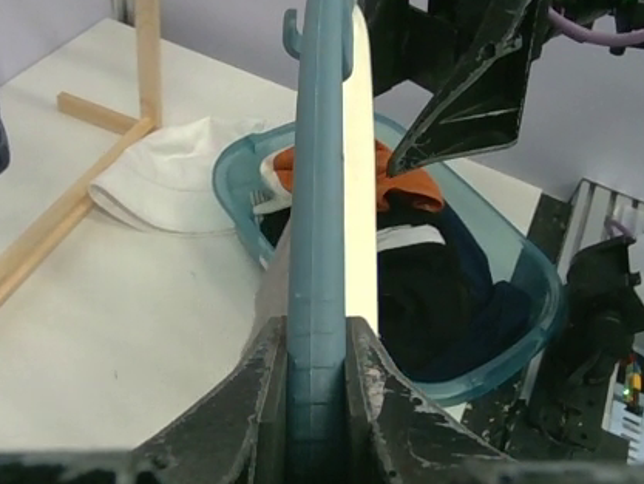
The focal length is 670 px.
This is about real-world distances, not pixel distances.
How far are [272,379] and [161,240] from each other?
66.2cm

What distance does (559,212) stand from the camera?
34.66 inches

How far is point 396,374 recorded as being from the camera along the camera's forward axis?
0.342ft

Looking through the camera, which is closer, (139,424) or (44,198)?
(139,424)

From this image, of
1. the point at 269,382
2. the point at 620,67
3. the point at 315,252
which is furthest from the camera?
the point at 620,67

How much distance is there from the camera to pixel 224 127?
79.9 cm

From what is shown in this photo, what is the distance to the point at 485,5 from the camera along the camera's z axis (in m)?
0.369

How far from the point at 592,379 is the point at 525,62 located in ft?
1.385

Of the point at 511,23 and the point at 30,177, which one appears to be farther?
the point at 30,177

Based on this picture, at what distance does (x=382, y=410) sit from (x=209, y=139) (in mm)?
742

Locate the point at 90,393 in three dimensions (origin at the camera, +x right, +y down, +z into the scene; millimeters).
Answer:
(-211, 138, 608)

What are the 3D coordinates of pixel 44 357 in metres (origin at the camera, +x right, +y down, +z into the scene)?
(-0.261, 0.109, 0.625)

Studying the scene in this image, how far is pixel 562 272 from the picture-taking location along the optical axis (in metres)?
0.798

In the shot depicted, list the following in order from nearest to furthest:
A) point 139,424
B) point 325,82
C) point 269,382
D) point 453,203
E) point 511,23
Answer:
point 269,382 < point 325,82 < point 511,23 < point 139,424 < point 453,203

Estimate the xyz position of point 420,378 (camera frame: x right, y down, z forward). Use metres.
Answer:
(0.092, 0.127, 0.622)

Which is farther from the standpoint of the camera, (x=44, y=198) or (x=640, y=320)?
(x=44, y=198)

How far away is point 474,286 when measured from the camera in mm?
679

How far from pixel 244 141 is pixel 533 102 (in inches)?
15.82

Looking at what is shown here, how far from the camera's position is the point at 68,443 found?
576 mm

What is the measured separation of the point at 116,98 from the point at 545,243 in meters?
0.595

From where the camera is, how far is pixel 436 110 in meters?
0.359

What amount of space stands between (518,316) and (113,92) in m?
0.602

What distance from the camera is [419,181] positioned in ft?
2.198
